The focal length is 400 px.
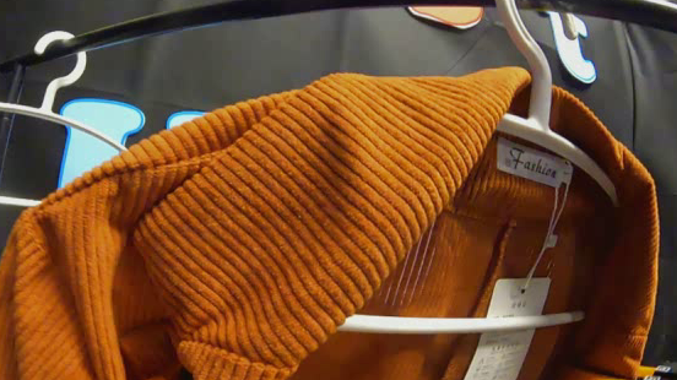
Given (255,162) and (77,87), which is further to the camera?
(77,87)

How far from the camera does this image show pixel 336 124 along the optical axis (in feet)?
0.332

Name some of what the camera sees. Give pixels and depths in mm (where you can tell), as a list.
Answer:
- orange ribbed garment [301,227]: 95 mm
- white hanger [541,107]

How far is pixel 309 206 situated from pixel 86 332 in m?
0.072

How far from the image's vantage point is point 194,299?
9.0 cm

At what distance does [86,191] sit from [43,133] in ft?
2.169

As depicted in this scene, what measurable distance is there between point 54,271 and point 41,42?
32.6cm

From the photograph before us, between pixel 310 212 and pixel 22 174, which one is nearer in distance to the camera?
pixel 310 212

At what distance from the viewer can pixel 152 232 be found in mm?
92

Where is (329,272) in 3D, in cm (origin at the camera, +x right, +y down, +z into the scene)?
(-0.1, 2.2, 9.2)

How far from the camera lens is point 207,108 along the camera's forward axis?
629 millimetres

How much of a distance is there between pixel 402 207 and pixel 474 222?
9.5cm

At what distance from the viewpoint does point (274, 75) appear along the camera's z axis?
0.662m

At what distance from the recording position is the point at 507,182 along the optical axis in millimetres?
161

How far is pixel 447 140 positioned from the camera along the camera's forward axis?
0.107m

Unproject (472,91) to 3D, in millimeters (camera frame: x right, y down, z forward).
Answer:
(46, -35, 122)

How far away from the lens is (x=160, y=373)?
0.103 metres

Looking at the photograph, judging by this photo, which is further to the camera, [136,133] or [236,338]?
[136,133]
